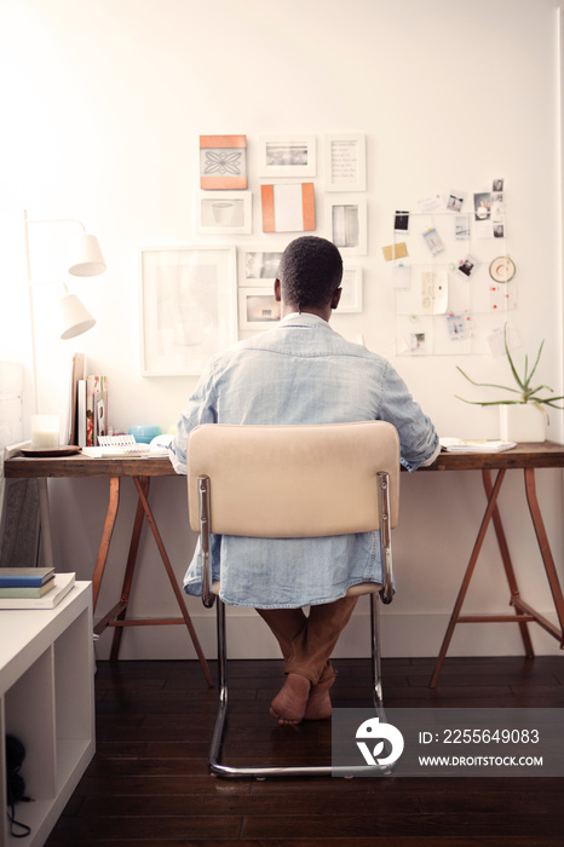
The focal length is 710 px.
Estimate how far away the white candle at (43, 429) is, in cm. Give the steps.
Edge pixels: (45, 414), (45, 448)
Real size ≈ 11.1 cm
Apparent size = 448 - 414 = 34 px
Distance from the camera = focal length · real size / apparent size = 710 · 11.1 / 34 = 231.8 cm
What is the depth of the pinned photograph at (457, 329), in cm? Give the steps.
Edge pixels: (457, 314), (457, 340)
Real size ≈ 9.7 cm
Apparent size = 340 - 314 = 26 px
Distance from the camera = focal length · real size / apparent size = 710 · 9.7 / 26 = 264.9 cm
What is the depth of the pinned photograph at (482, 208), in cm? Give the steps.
Edge pixels: (481, 192), (483, 221)
Real size ≈ 10.4 cm
Apparent size = √((483 - 481)² + (221 - 192)²) = 29 px
Distance from the camera = focal length · real size / apparent size = 710 · 10.4 / 29 = 254.6 cm
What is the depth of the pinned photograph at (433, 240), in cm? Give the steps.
Edge pixels: (427, 229), (440, 254)
Real size ≈ 10.5 cm
Apparent size = √((440 - 427)² + (254 - 229)²) = 28 px
Distance from the camera = focal length · real size / apparent size = 710 · 10.5 / 28 = 266.2 cm
